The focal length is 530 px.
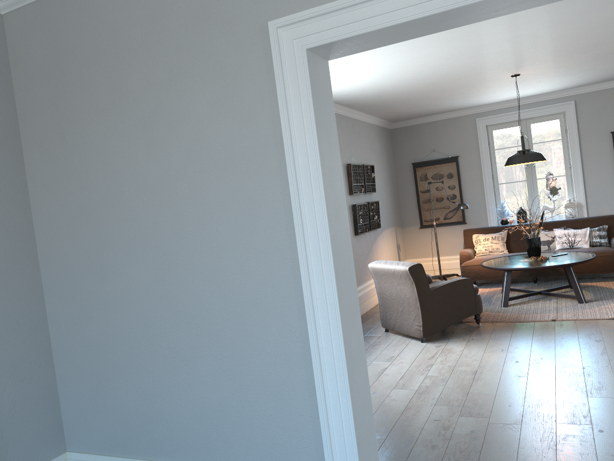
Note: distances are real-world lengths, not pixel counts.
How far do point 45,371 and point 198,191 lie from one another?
4.38 ft

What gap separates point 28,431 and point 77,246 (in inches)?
37.1

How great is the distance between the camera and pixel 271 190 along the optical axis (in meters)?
2.17

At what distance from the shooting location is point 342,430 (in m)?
2.11

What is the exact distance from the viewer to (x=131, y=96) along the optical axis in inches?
95.8

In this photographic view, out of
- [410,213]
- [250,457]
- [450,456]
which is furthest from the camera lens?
[410,213]

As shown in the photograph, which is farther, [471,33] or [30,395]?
[471,33]

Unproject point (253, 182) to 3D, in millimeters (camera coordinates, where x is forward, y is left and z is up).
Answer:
(2201, 220, 183)

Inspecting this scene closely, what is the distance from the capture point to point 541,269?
594 centimetres

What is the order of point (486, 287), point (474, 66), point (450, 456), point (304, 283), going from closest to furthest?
point (304, 283), point (450, 456), point (474, 66), point (486, 287)

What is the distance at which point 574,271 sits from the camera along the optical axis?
6.04m

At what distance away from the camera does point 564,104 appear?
808 cm

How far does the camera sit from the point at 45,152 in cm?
269

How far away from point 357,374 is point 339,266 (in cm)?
45

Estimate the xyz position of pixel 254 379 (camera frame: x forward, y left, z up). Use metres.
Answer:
(2.28, 0.23, -0.65)

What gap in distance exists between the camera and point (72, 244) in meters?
2.67

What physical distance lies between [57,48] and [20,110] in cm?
40

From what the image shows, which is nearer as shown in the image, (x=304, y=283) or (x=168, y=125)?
(x=304, y=283)

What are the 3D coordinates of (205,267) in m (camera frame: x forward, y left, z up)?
(2.34, 0.44, -0.18)

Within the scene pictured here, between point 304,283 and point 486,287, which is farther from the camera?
point 486,287

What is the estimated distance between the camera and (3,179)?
2.65 meters

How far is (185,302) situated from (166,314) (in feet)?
0.42

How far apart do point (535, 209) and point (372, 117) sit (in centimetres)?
298
